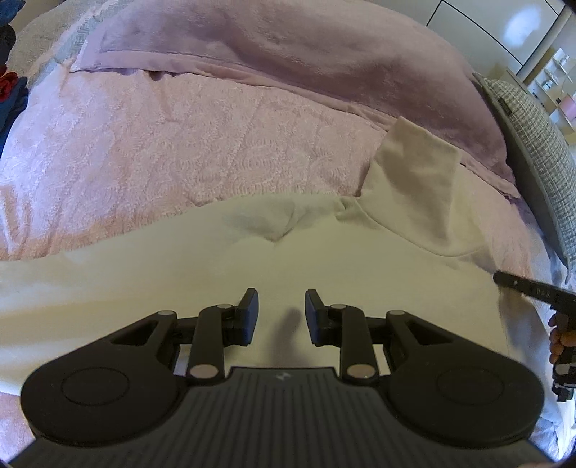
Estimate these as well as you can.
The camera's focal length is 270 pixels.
Is point x=382, y=236 nearer to the camera than point x=458, y=347, or the other way round? Point x=458, y=347
Which is further off, point x=495, y=226 or point x=86, y=95? Point x=495, y=226
what is distance of point x=389, y=154 to the camera 9.4 in
